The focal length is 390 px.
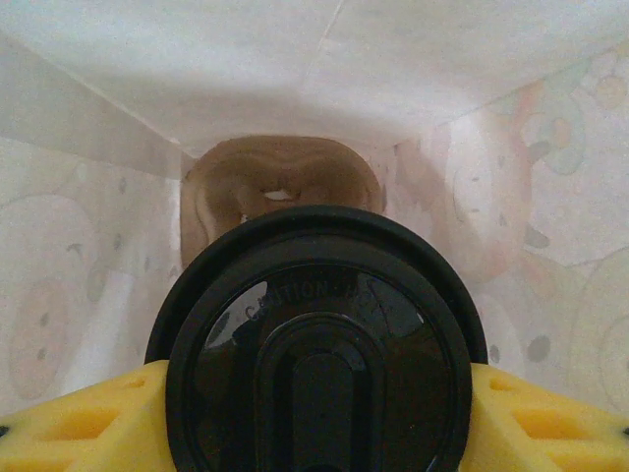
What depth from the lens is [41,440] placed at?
0.06m

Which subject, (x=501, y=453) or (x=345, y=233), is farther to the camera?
(x=345, y=233)

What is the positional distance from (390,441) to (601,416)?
40 mm

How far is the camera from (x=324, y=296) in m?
0.09

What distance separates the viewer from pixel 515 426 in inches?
2.58

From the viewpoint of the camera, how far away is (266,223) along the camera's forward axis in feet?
0.31

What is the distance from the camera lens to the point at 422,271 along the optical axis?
0.10 meters

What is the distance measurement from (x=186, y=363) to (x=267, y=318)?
0.02 m

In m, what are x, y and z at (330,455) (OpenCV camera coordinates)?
(0.003, 0.046, 0.082)

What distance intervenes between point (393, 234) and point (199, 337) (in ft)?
0.17

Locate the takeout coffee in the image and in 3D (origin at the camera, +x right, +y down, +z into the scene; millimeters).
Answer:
(319, 335), at (1, 21, 83)

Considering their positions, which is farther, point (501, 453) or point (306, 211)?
point (306, 211)

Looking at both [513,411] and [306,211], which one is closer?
[513,411]

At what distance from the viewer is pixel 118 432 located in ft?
0.21

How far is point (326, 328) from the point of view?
0.08 m

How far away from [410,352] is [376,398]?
0.01 m

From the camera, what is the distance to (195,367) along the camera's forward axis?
8.4cm

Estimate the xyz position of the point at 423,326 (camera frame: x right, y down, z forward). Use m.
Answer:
(0.024, 0.019, 0.085)
